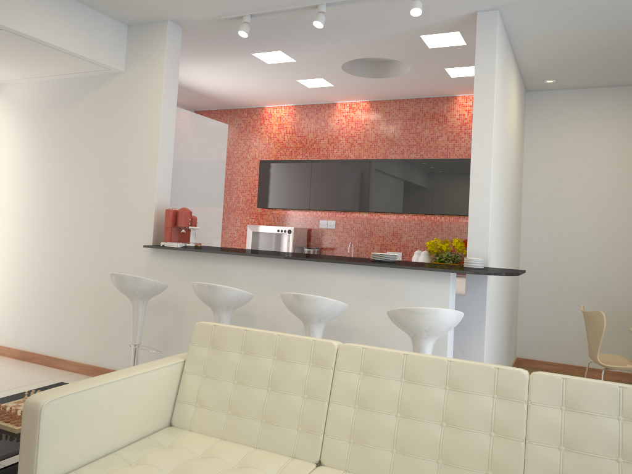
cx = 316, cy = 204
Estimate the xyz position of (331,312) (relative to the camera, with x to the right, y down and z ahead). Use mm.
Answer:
(96, 683, 3459)

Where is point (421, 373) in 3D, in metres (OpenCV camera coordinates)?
(0.43, 0.68, 2.21)

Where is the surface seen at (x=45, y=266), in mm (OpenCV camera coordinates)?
(-2606, 593, 5262)

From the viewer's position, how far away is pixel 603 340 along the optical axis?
5.91 meters

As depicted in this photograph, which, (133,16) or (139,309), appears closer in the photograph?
(139,309)

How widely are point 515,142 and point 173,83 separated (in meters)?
3.41

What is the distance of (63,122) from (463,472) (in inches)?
188

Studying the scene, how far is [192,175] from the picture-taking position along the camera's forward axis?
17.9 feet

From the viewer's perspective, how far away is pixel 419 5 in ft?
12.8

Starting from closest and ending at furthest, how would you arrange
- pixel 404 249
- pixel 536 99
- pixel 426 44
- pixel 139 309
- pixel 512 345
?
pixel 139 309, pixel 426 44, pixel 512 345, pixel 536 99, pixel 404 249

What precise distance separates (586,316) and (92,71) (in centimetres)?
486

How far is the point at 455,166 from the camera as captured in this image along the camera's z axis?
20.9 feet

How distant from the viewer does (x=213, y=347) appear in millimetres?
2652

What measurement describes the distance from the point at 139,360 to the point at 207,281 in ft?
3.21

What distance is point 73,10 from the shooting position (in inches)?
176

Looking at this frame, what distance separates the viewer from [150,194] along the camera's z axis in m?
4.75

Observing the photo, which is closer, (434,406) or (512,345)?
(434,406)

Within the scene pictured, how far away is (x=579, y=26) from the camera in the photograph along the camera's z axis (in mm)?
4464

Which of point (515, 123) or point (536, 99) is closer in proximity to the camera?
point (515, 123)

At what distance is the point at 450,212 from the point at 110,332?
386 centimetres

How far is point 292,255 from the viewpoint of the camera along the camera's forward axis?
4.18 meters

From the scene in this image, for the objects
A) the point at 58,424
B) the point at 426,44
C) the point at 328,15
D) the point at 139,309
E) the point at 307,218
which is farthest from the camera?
the point at 307,218

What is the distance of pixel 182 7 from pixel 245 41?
0.85 meters
